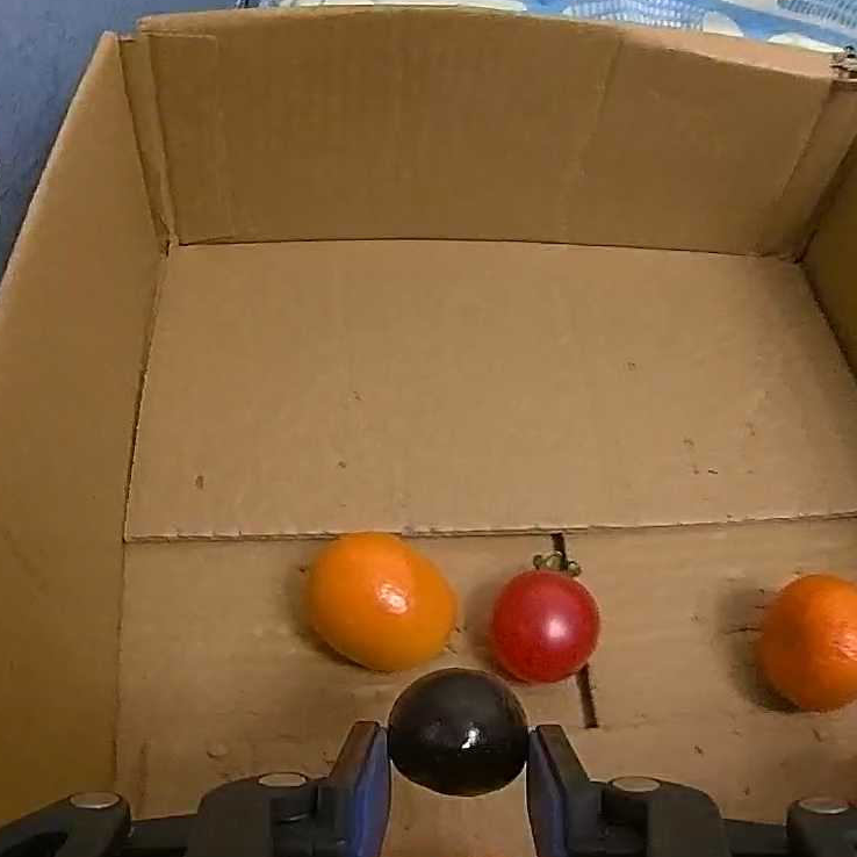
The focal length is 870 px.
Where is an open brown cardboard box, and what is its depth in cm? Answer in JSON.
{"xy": [45, 318], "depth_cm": 18.6}
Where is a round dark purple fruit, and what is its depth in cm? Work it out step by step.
Pixel: (460, 733)
Opposite edges: (459, 668), (459, 796)
Size in the image = 796 - 668 = 128 px
Physical size ≈ 2.2 cm
Depth = focal length × physical size / size in the image = 870 × 2.2 / 128 = 15.0 cm
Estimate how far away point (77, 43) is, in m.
0.240
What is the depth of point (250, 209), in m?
0.299
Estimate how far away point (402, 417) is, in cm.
28.2
